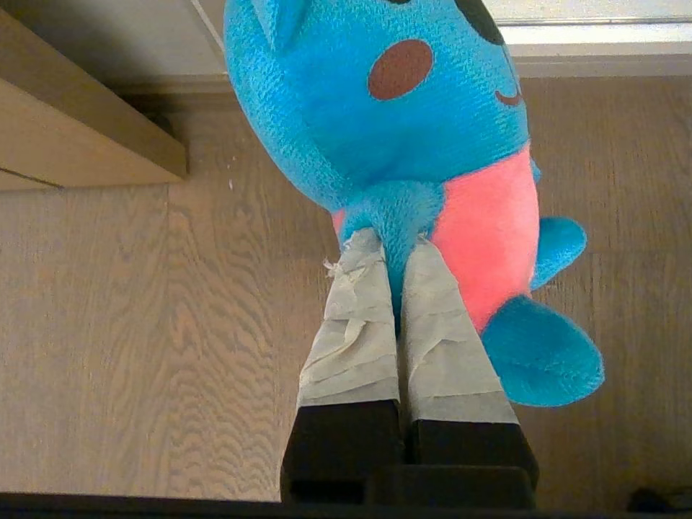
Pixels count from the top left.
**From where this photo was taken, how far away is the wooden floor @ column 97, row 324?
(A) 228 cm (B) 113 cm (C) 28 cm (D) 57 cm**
D

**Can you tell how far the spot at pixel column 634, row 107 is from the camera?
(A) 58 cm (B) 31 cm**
A

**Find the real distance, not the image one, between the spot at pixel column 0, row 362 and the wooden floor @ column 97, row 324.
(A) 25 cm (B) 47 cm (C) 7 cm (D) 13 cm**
D

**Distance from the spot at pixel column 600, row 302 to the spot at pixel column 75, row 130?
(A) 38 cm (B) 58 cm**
B

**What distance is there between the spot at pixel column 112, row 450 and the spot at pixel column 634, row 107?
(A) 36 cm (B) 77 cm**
B

